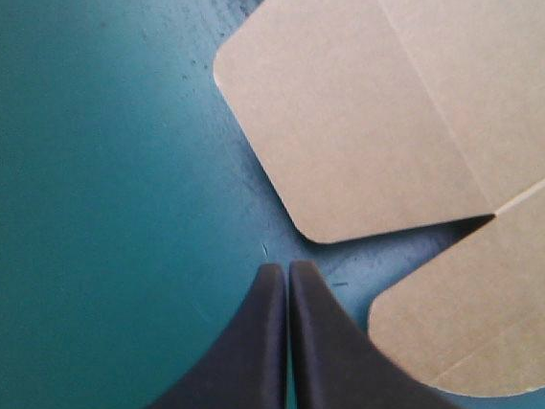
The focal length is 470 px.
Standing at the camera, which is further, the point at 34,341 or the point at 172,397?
the point at 34,341

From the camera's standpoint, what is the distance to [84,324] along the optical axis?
302 mm

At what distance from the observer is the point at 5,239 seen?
320 mm

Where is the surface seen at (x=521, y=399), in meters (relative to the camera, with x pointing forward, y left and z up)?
(0.268, -0.137, -0.107)

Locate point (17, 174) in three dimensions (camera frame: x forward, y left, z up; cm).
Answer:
(33.0, 17.4, 2.1)

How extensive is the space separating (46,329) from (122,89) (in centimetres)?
16.6

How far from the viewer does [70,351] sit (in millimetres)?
299

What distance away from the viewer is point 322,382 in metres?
0.070

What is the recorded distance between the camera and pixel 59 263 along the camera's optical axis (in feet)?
1.025

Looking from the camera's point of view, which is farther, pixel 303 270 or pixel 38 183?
pixel 38 183

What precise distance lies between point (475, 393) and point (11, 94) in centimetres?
36.0

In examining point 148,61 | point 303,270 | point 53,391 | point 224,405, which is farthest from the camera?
point 148,61

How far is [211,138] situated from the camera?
0.322 meters

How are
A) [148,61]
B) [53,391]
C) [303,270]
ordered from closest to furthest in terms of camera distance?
[303,270]
[53,391]
[148,61]

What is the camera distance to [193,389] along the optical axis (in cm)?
7.0

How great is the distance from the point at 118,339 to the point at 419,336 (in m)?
0.178

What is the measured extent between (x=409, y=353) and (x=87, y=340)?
192 mm

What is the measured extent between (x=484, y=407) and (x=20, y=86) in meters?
0.367

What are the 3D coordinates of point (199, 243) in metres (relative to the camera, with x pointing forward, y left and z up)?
(0.306, 0.046, -0.025)

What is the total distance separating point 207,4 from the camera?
1.140 feet

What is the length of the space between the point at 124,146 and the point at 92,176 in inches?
1.15

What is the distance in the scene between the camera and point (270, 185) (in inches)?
12.24
